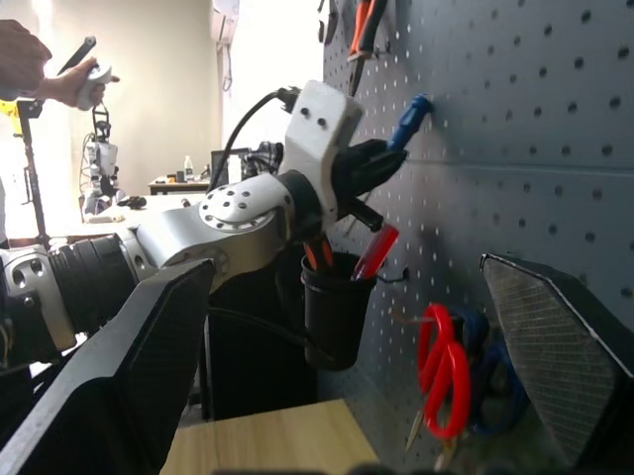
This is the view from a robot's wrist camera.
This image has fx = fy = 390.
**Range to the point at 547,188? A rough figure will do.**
9 inches

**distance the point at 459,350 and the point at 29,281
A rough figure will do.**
11 inches

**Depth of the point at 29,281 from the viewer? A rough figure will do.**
9 inches

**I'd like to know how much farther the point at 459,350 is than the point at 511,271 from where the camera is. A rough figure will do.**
7 inches

